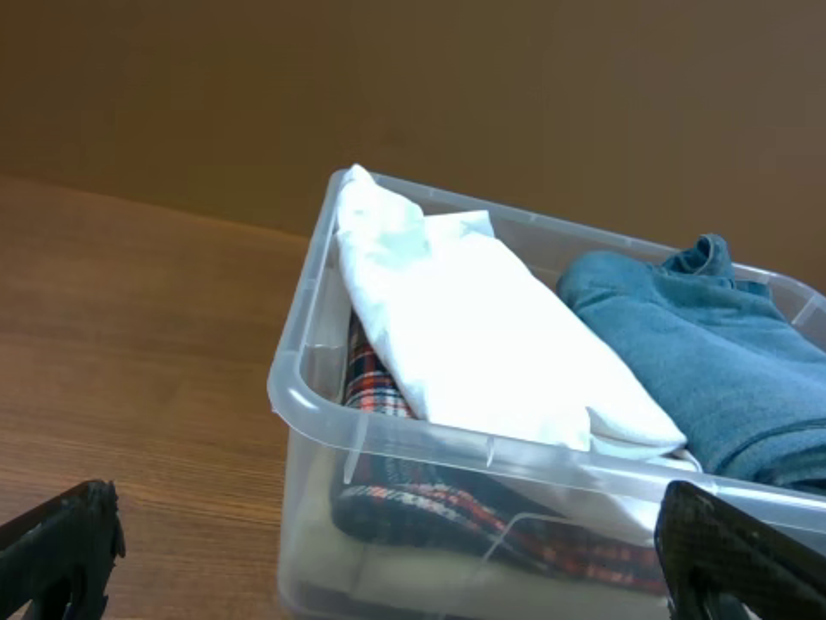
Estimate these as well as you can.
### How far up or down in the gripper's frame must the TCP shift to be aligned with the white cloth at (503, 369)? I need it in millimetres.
down: 60 mm

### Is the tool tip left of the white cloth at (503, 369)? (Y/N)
Y

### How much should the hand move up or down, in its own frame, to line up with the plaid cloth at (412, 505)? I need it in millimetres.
down: 75 mm

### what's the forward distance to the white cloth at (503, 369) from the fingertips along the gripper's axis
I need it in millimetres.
141 mm

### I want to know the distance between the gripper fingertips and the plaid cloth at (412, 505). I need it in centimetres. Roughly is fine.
11 cm

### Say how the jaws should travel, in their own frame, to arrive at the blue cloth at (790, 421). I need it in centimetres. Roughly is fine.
right: 18 cm, down: 8 cm, forward: 13 cm

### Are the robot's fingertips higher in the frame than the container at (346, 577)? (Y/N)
Y

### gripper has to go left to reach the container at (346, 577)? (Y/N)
Y

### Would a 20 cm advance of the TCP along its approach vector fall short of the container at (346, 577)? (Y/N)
N

